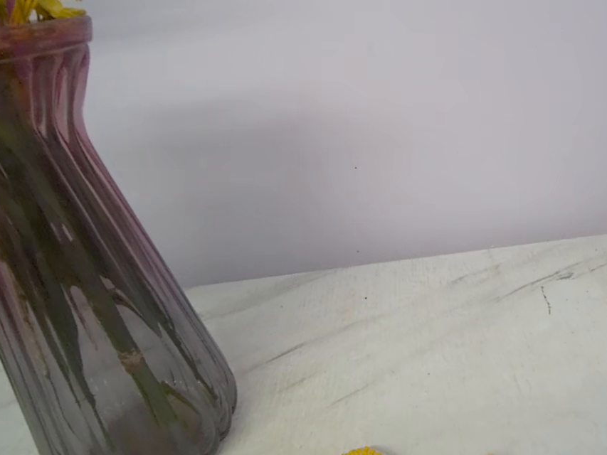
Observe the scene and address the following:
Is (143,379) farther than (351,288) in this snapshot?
No

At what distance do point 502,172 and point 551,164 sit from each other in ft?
0.157

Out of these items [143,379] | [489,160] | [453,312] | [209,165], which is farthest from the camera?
[209,165]

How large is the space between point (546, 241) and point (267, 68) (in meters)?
0.306

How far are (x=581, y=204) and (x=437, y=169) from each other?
6.00 inches

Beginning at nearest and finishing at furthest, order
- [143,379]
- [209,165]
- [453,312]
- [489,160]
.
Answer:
1. [143,379]
2. [453,312]
3. [489,160]
4. [209,165]

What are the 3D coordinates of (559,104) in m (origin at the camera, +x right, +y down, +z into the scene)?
(0.234, -0.107, 0.413)

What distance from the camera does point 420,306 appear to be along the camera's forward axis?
0.396 m

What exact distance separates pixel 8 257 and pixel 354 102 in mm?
286

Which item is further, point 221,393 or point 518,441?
point 221,393

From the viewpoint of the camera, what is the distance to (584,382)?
0.272m

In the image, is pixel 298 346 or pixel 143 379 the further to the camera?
pixel 298 346

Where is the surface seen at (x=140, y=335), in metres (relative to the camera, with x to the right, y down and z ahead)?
(-0.080, 0.054, 0.273)

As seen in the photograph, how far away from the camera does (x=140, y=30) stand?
1.490ft

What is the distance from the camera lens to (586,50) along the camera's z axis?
395 mm

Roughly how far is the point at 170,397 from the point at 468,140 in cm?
32.1

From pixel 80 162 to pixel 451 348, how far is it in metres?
0.245

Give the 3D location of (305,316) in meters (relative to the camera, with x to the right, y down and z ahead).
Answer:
(0.004, 0.073, 0.424)

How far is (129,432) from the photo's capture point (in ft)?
0.923

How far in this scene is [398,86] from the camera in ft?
1.426

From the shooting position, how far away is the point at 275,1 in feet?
1.410

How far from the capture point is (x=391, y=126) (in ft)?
1.469

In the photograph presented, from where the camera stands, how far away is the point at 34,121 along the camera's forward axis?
23.4 cm
